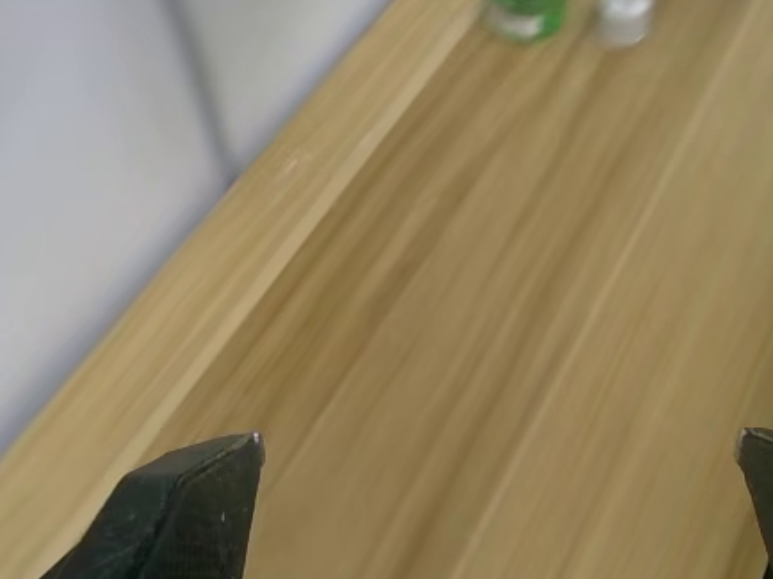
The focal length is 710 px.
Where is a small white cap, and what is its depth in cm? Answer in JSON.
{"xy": [626, 6], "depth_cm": 37.1}
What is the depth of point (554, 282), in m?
0.320
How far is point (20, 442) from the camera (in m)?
0.302
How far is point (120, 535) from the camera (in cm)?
6.9
